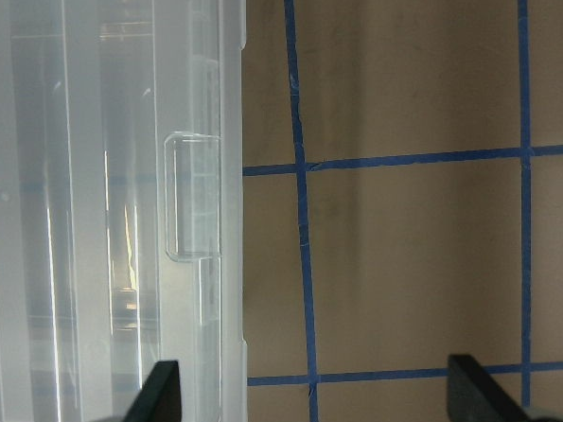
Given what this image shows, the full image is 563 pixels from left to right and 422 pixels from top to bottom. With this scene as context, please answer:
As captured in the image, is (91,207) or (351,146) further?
(351,146)

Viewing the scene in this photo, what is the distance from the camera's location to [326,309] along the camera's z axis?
0.490m

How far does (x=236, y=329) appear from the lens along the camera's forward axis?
314mm

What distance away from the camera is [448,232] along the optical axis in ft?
1.563

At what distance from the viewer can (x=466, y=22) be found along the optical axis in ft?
1.480

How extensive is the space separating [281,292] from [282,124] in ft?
0.604

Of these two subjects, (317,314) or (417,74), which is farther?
(317,314)

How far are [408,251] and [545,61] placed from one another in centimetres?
24.1

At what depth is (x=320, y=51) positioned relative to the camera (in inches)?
18.05

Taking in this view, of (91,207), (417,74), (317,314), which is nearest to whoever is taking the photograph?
(91,207)

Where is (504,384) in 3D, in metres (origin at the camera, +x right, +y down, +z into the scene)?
(0.250, 0.194, 0.493)

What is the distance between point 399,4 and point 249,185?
0.243m

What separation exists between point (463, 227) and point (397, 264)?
3.14 inches

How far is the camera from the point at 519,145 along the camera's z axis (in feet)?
1.521

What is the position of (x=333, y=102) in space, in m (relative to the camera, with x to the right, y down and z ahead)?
(0.055, -0.114, 0.464)

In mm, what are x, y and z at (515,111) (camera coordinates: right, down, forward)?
(244, -104, 460)

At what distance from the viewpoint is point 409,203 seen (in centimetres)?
47.4

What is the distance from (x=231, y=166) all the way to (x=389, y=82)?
23.9cm

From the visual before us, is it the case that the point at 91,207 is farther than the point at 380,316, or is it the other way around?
the point at 380,316

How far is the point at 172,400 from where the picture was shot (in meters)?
0.136

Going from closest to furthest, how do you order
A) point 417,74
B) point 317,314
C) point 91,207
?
point 91,207 < point 417,74 < point 317,314

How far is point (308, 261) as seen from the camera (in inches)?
19.06

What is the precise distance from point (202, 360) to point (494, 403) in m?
0.243
